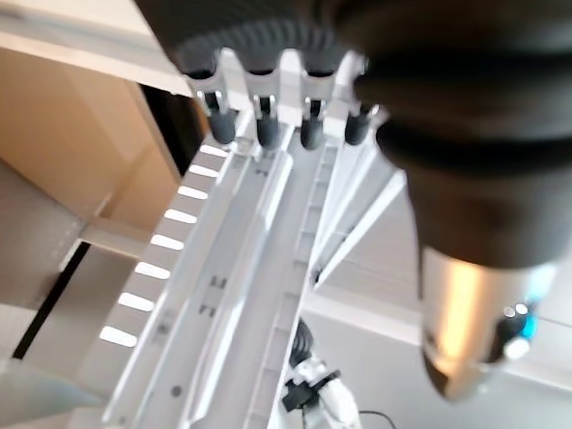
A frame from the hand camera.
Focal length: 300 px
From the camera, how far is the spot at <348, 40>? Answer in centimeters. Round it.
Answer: 6 centimeters
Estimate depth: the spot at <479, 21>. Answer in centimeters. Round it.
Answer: 4 centimeters
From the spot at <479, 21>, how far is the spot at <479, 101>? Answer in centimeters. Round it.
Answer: 1 centimeter
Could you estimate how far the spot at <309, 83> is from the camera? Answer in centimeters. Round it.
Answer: 14 centimeters
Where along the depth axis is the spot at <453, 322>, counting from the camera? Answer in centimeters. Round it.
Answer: 8 centimeters
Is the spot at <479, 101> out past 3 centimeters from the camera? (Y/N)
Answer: Y
